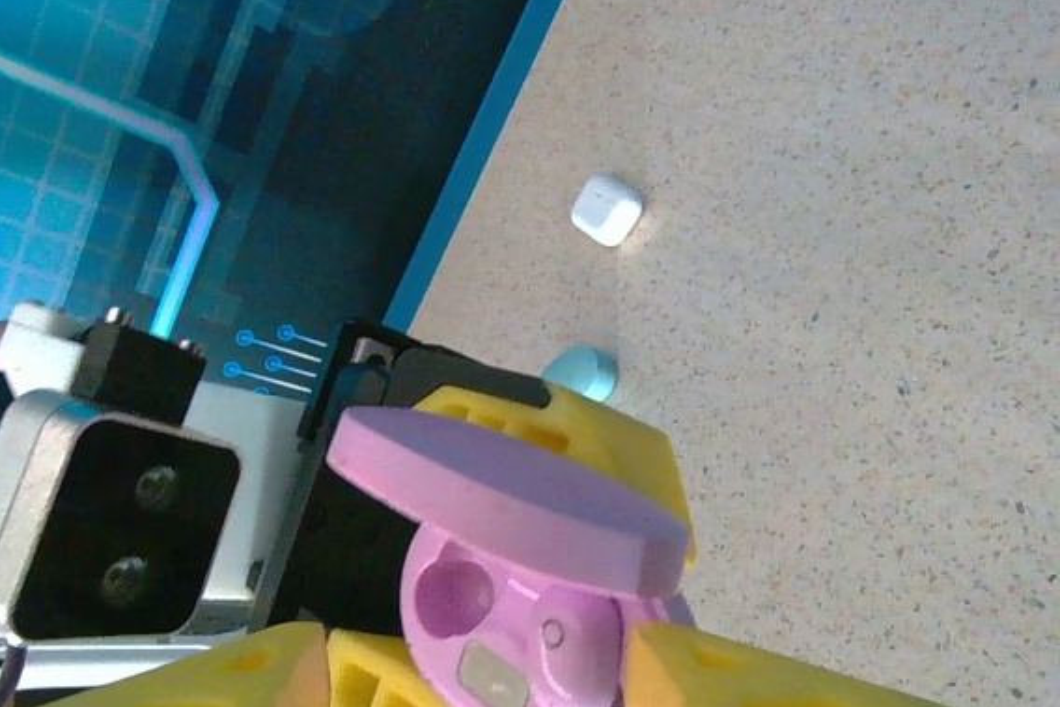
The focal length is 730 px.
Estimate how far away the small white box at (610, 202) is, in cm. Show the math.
Physical span: about 4.4 cm
Opposite edges: (589, 236), (624, 183)
Span in the image = sqrt((624 - 589)^2 + (236 - 183)^2) = 64 px
Depth = focal length * physical span / span in the image = 730 * 4.4 / 64 = 50.2 cm
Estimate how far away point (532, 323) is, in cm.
58.7
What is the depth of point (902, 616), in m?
0.329
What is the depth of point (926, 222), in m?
0.363
